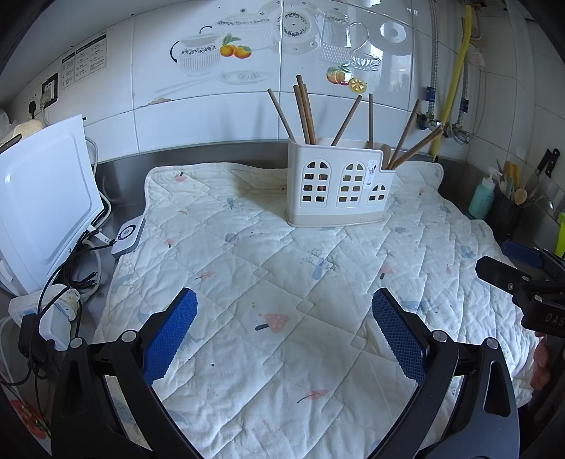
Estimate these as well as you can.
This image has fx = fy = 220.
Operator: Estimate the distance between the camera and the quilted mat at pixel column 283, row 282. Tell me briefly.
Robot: That's 27.0 centimetres.
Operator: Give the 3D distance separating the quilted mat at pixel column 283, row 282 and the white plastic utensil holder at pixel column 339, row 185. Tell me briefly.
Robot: It comes to 17.9 centimetres.
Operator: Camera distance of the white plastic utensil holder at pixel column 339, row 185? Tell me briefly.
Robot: Roughly 34.0 centimetres from the viewpoint.
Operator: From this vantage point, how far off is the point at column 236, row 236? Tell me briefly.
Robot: Roughly 34.3 centimetres.
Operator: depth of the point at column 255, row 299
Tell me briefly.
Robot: It's about 24.6 centimetres away.
